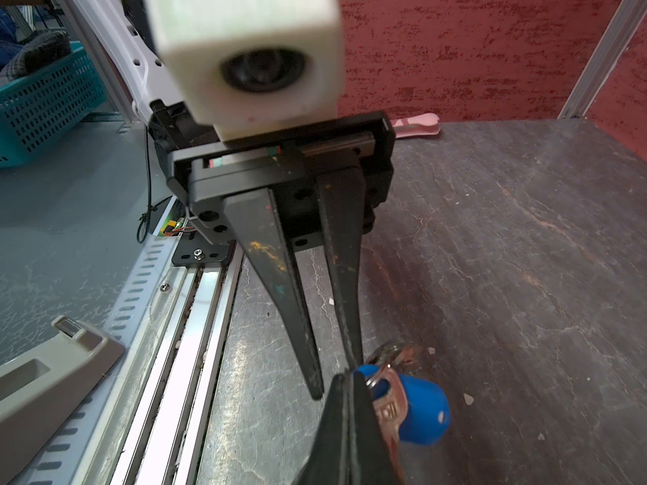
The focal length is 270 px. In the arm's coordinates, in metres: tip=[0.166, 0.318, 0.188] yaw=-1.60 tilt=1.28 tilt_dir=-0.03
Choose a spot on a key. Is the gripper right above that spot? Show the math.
Key: pixel (389, 405)
Going straight down, the gripper lands at: (340, 479)
Gap right in the image ≈ 0.017 m
Gap up in the image ≈ -0.001 m
Image right, in the arm's axes = (cos(yaw), sin(yaw)) = (cos(-1.60), sin(-1.60)) = (-0.029, -1.000)
Image up, in the arm's axes = (-sin(yaw), cos(yaw)) = (1.000, -0.029)
Move = gap right × image right + gap up × image up = 0.017 × (-0.029, -1.000) + (-0.001) × (1.000, -0.029) = (-0.001, -0.017) m
New position = tip + move = (0.166, 0.318) + (-0.001, -0.017) = (0.165, 0.301) m
Length of the move = √((-0.001)² + (-0.017)²) = 0.017 m
Lined up (within 0.02 m)? 0.017 < 0.02, so yes
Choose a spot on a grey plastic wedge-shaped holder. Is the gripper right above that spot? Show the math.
Grey plastic wedge-shaped holder: pixel (20, 401)
Going straight down, the gripper lands at: (340, 479)
Gap right in the image ≈ -0.243 m
Gap up in the image ≈ 0.034 m
Image right, in the arm's axes = (cos(yaw), sin(yaw)) = (cos(-1.60), sin(-1.60)) = (-0.029, -1.000)
Image up, in the arm's axes = (-sin(yaw), cos(yaw)) = (1.000, -0.029)
Move = gap right × image right + gap up × image up = -0.243 × (-0.029, -1.000) + 0.034 × (1.000, -0.029) = (0.041, 0.242) m
New position = tip + move = (0.166, 0.318) + (0.041, 0.242) = (0.207, 0.560) m
Length of the move = √(0.041² + 0.242²) = 0.245 m
Lined up (within 0.02 m)? 0.245 ≥ 0.02, so no
